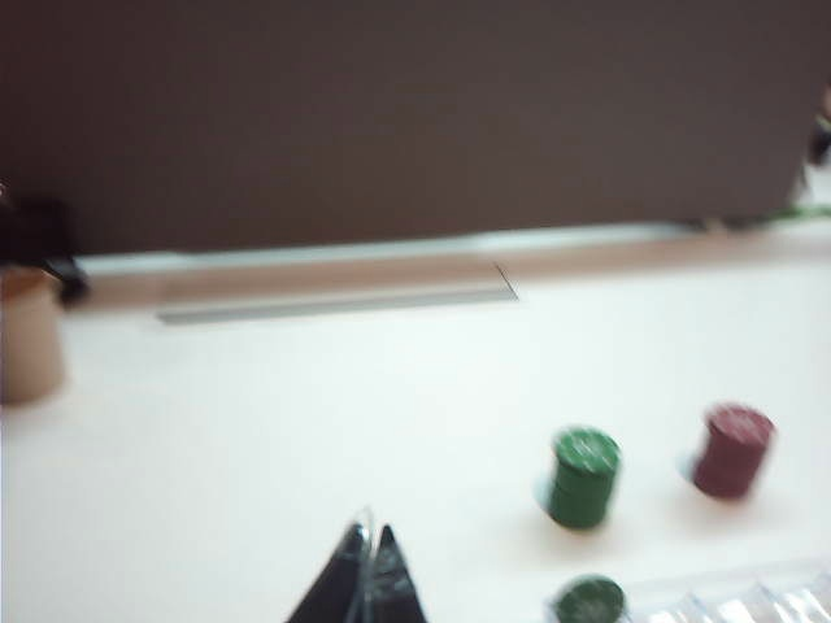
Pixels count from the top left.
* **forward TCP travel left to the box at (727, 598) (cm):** 14.7
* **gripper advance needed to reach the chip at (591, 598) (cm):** 12.6
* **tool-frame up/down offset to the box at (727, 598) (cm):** 21.8 down
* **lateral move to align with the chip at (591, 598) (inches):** 3.6 to the right
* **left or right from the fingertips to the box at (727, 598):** right
